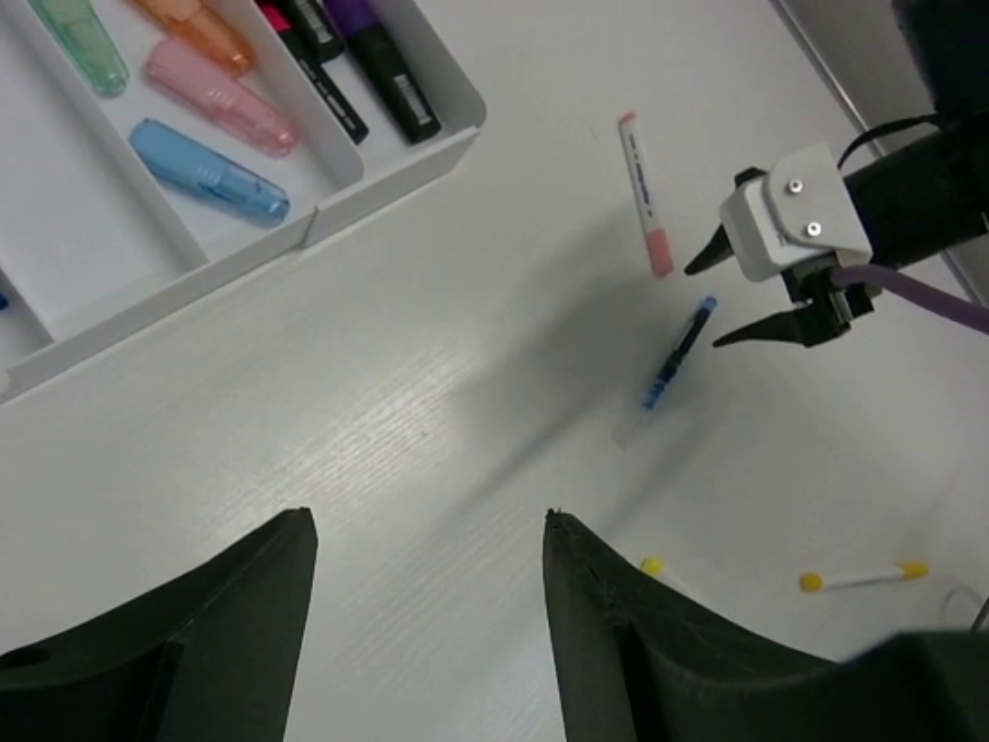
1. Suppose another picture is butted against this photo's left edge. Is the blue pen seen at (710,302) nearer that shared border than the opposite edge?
no
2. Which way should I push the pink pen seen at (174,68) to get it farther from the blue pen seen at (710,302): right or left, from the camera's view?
left
